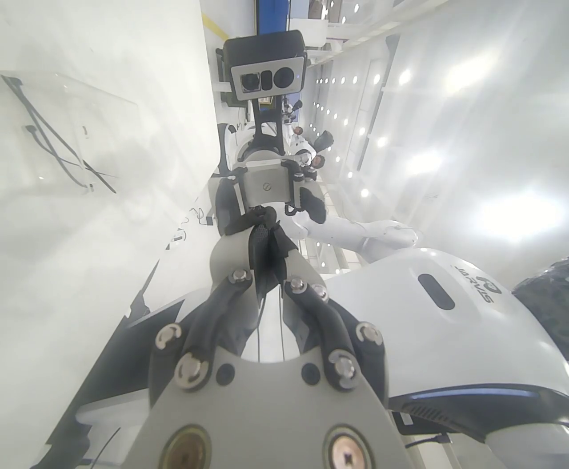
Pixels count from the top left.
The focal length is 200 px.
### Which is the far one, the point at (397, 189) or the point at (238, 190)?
The point at (397, 189)

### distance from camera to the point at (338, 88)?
Approximately 5.977 metres

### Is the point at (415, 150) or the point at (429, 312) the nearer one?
The point at (429, 312)

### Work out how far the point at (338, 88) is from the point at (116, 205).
Approximately 7.492 metres

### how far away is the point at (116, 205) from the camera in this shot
Approximately 0.259 metres

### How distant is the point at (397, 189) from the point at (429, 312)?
Approximately 5.379 metres

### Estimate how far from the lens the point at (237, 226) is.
Approximately 0.125 metres

